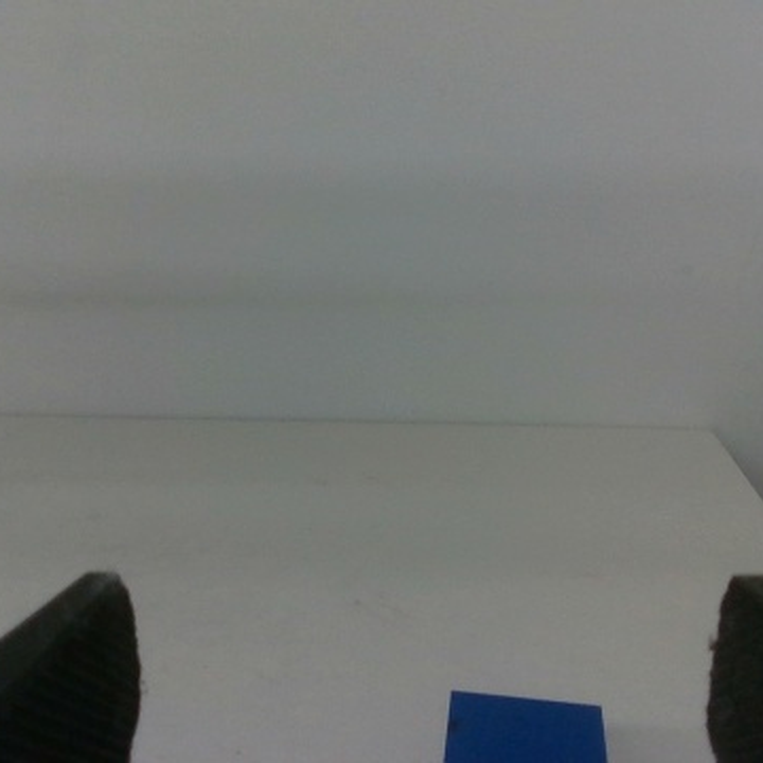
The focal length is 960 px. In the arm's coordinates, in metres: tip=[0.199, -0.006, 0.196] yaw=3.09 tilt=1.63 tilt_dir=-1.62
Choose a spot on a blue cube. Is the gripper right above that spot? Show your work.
Blue cube: at (503, 730)
Where the gripper would land: below the picture
Offset right in the picture ≈ 0.036 m
Offset up in the picture ≈ 0.175 m
Picture right, in the arm's axes = (cos(yaw), sin(yaw)) = (cos(3.09), sin(3.09)) = (-0.999, 0.052)
Picture up, in the arm's axes = (-sin(yaw), cos(yaw)) = (-0.052, -0.999)
Move = offset right × picture right + offset up × picture up = 0.036 × (-0.999, 0.052) + 0.175 × (-0.052, -0.999) = (-0.045, -0.173) m
New position = tip + move = (0.199, -0.006) + (-0.045, -0.173) = (0.154, -0.179) m
Distance to move = √((-0.045)² + (-0.173)²) = 0.179 m
Lined up (within 0.02 m)? 0.179 ≥ 0.02, so no
